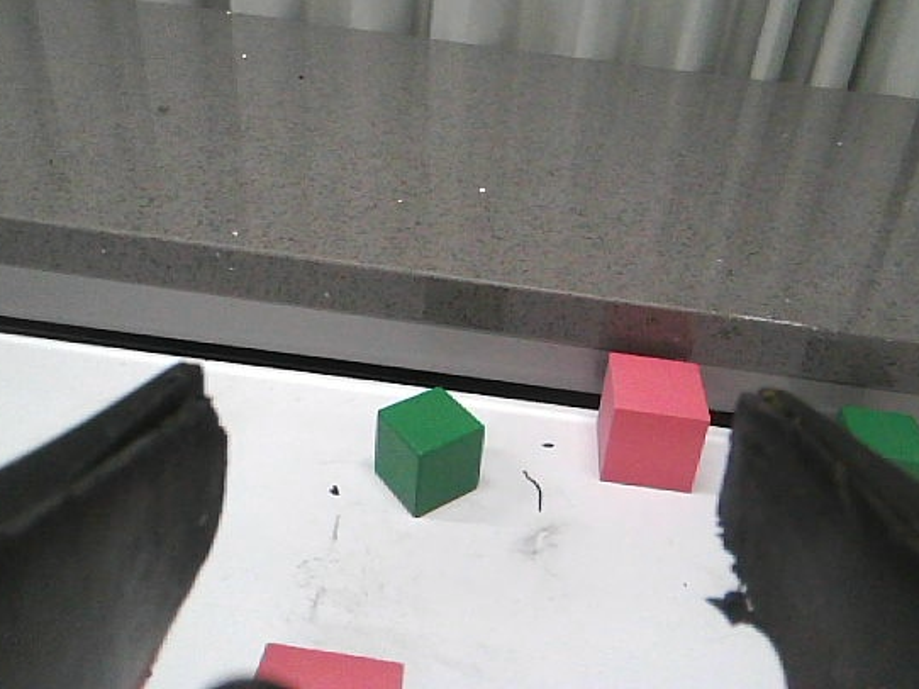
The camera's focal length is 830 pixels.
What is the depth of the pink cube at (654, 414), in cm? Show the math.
Physical size ~ 8.1 cm
Endpoints: (645, 484), (662, 360)
Size in the image = sqrt((662 - 645)**2 + (484 - 360)**2) = 125 px
Distance = focal length * physical size / size in the image = 830 * 8.1 / 125 = 53.8 cm
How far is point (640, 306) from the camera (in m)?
0.564
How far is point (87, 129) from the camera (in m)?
0.731
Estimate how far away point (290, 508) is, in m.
0.498
